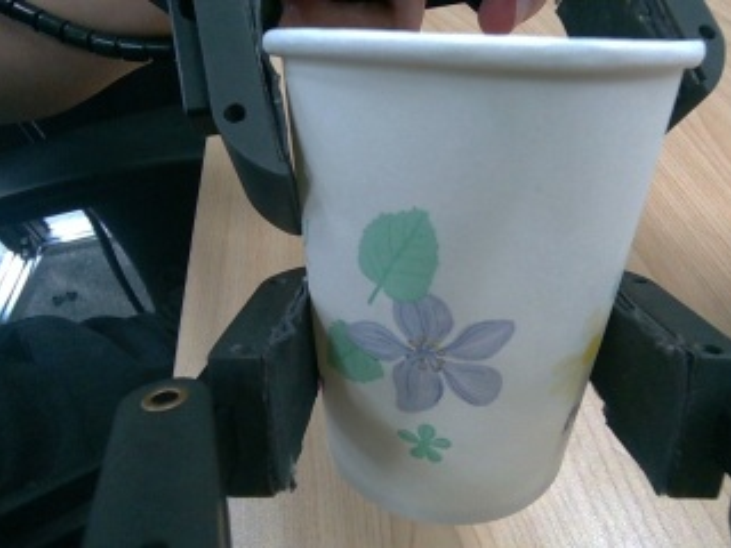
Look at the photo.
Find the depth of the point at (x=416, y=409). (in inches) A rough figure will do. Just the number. 3
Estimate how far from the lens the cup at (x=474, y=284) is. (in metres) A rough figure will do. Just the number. 0.06
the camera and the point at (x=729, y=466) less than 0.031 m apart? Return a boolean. false
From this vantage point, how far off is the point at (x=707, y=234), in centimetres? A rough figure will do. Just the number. 24
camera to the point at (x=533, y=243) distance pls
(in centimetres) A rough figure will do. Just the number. 6
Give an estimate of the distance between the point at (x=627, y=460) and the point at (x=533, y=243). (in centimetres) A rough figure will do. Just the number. 15
